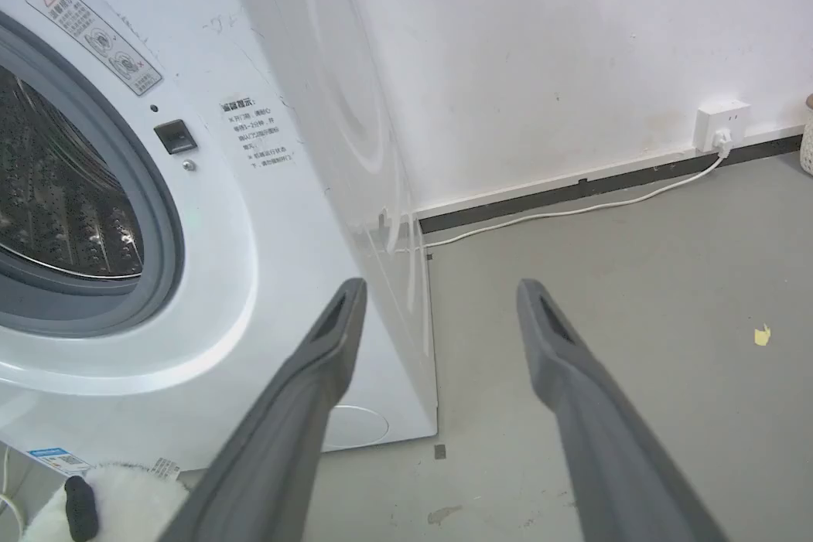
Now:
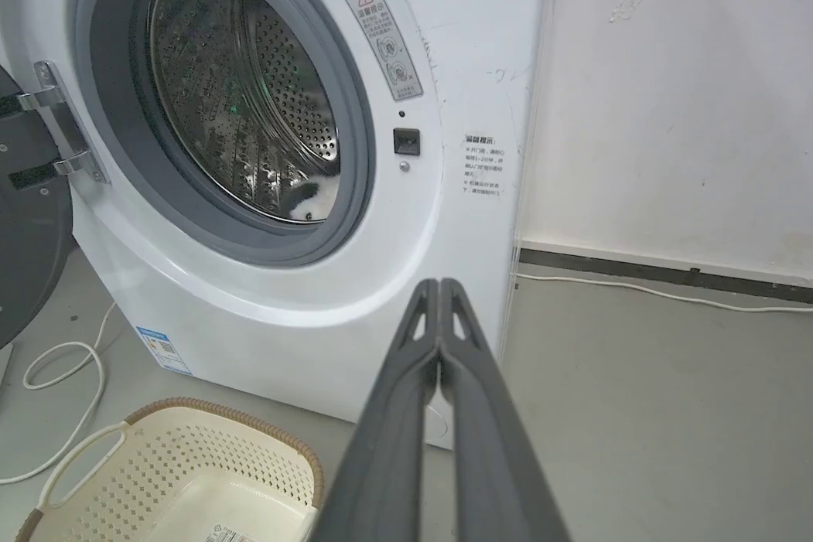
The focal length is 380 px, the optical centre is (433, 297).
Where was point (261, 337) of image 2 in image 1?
[154, 409]
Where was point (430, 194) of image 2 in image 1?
[231, 185]
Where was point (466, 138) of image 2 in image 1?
[223, 109]
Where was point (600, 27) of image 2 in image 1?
out of view
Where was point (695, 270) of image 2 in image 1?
[583, 180]
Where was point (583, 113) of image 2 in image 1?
[418, 67]
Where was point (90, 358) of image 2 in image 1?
[2, 505]
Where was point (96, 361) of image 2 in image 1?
[9, 505]
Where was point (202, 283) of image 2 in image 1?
[65, 377]
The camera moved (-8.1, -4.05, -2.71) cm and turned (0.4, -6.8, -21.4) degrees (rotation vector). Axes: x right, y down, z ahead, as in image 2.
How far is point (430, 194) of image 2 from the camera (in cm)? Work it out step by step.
In image 1: (231, 185)
Lens distortion: small
Corrected for the turn = (231, 185) rotated by (-0.4, 6.8, 21.4) degrees = (336, 138)
Disparity in x = 336 - 430 = -94 px
Pixels from centre = 336 - 433 = -97 px
Depth = (focal length * move right - pixels from centre * move ahead) / disparity = (380 * (-8.1) - (-97) * (-2.71)) / (-94) = (-3078 - 262.87) / (-94) = -3340.87 / (-94) = 35.5 cm
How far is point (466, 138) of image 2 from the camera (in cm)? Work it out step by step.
In image 1: (223, 109)
Lens distortion: small
Corrected for the turn = (223, 109) rotated by (-0.4, 6.8, 21.4) degrees = (355, 68)
Disparity in x = 355 - 466 = -111 px
Pixels from centre = 355 - 433 = -78 px
Depth = (focal length * move right - pixels from centre * move ahead) / disparity = (380 * (-8.1) - (-78) * (-2.71)) / (-111) = (-3078 - 211.38) / (-111) = -3289.38 / (-111) = 29.6 cm
